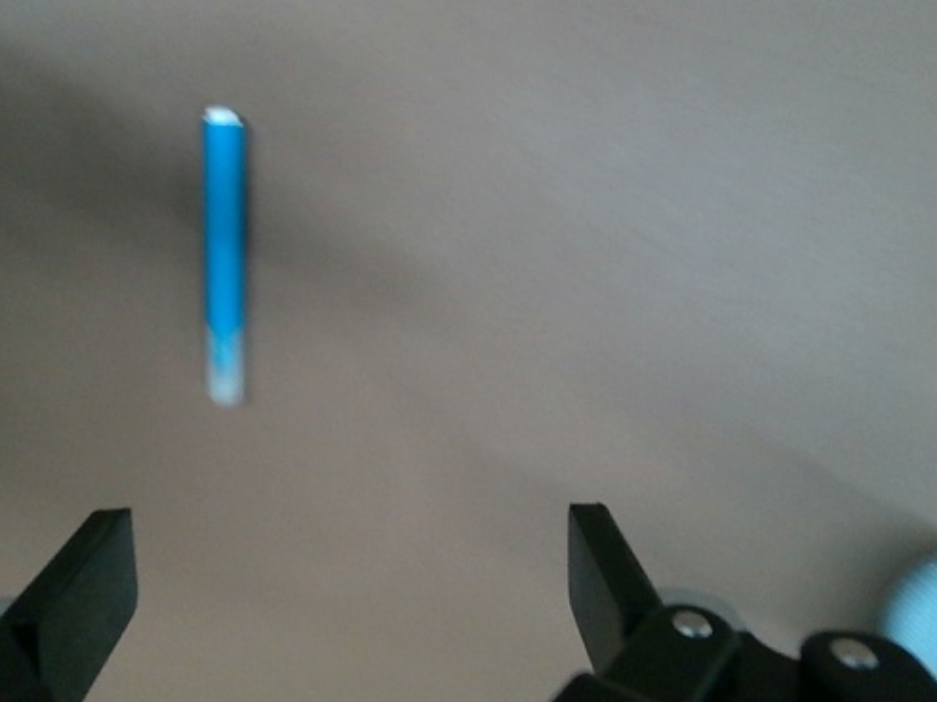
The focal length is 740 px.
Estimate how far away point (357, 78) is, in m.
0.32
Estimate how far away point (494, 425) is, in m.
0.34
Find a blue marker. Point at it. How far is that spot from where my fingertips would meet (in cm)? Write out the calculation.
Where the fingertips would meet: pixel (352, 520), depth ~ 16.4 cm
Blue marker: pixel (227, 252), depth ~ 31.6 cm
Ahead = object depth - fingertip depth = 31.6 - 16.4 = 15.2 cm
Right of the fingertips ~ -6.3 cm
Down from the fingertips ~ -6.0 cm
Distance = sqrt(ahead**2 + right**2 + down**2) = sqrt(15.2**2 + (-6.3)**2 + (-6.0)**2) = 17.5 cm
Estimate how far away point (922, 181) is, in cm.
31.7
